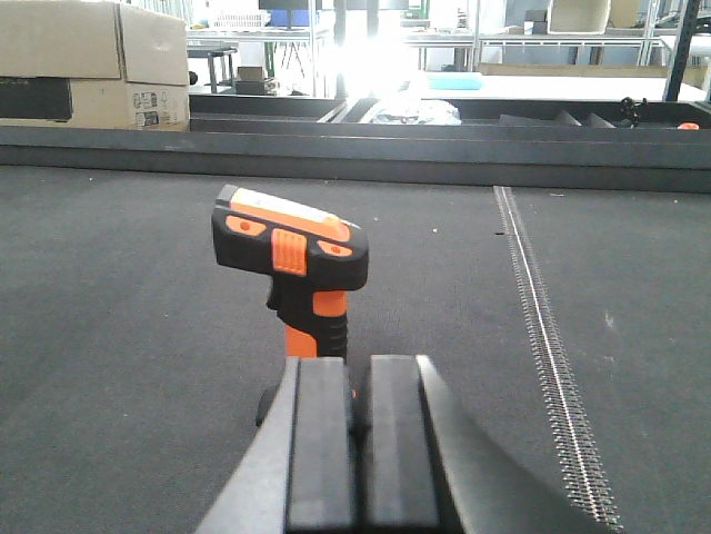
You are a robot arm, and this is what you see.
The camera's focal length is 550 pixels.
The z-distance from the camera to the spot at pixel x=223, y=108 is 200.5 centimeters.
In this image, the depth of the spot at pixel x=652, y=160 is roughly 89.3 centimeters.
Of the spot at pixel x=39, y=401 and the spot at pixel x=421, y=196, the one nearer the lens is the spot at pixel x=39, y=401.
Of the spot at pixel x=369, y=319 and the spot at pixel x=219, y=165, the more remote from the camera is the spot at pixel x=219, y=165.
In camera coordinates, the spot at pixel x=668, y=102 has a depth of 182.1 centimeters.
